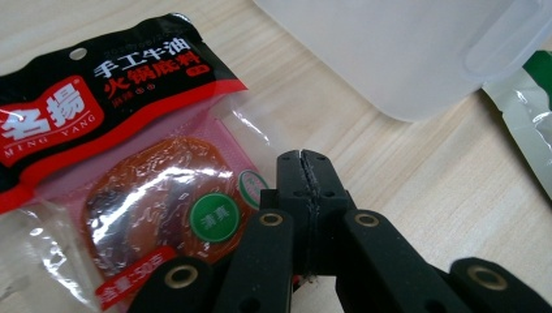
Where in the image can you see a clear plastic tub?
(404,52)

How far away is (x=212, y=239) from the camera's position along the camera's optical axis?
0.10 m

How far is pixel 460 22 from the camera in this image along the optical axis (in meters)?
0.08

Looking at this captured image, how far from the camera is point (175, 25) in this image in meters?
0.15

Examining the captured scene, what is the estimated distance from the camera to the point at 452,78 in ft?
0.32

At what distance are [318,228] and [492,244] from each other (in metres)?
0.11

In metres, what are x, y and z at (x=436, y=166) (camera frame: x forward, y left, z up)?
(0.141, -0.080, -0.005)

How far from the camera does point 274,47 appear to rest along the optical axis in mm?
158

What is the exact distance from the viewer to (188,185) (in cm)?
10.7

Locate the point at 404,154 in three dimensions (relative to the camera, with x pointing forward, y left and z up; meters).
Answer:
(0.142, -0.064, 0.001)

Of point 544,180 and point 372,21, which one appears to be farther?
point 544,180

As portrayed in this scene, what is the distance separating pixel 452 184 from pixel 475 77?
0.06 meters

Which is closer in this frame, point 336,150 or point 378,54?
point 378,54

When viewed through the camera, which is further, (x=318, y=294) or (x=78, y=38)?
(x=78, y=38)

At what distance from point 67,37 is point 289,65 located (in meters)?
0.12

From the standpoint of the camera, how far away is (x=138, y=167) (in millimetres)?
109

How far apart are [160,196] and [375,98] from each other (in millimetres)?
106

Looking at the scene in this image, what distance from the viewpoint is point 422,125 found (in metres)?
0.15
